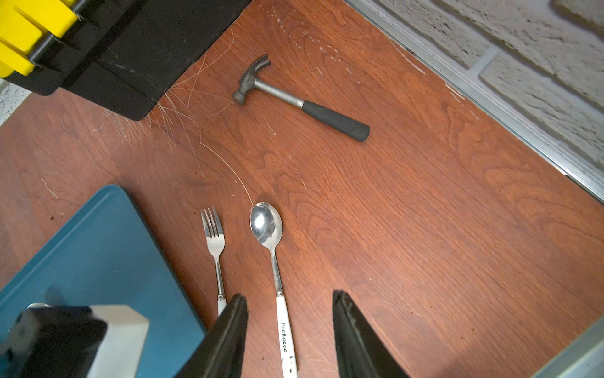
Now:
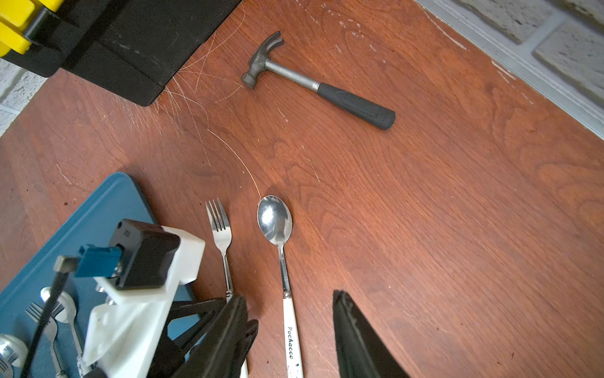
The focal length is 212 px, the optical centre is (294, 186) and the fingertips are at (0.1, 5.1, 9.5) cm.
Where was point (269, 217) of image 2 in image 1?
[261, 222]
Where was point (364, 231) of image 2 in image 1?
[347, 231]
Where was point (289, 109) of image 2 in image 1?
[277, 123]
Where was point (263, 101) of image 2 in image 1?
[253, 116]
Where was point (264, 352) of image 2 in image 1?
[259, 349]
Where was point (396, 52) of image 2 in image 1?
[368, 75]
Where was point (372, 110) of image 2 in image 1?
[350, 125]
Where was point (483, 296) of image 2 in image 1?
[447, 282]
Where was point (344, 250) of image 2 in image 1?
[330, 249]
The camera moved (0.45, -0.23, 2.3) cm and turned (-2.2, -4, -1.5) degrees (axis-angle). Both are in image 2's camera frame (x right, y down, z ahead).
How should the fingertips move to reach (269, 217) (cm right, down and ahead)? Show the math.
In image 1: (261, 222)
Lens distortion: small
With the camera's turn undone = (261, 222) rotated by (2.2, 4, 1.5) degrees = (275, 213)
Disparity in x = 275 - 269 = 6 px, too small to triangulate
Estimated depth: about 21.3 cm
Right of the camera: about -2.4 cm
Down from the camera: about 2.9 cm
From the fingertips = (right, down, depth) - fingertips = (-2.4, 2.9, 21.3) - (0.1, 5.1, 9.5) = (-2.5, -2.2, 11.8) cm
Between the fingers? no
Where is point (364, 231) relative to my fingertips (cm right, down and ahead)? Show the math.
In image 1: (347, 231)
Lens distortion: small
With the camera's turn undone = (347, 231) rotated by (2.2, 4, 1.5) degrees = (361, 225)
Disparity in y = 225 - 231 = -6 px, too small to triangulate
Estimated depth: about 20.4 cm
Right of the camera: about 6.8 cm
Down from the camera: about 4.0 cm
From the fingertips = (right, down, depth) - fingertips = (6.8, 4.0, 20.4) - (0.1, 5.1, 9.5) = (6.7, -1.1, 10.9) cm
Between the fingers? no
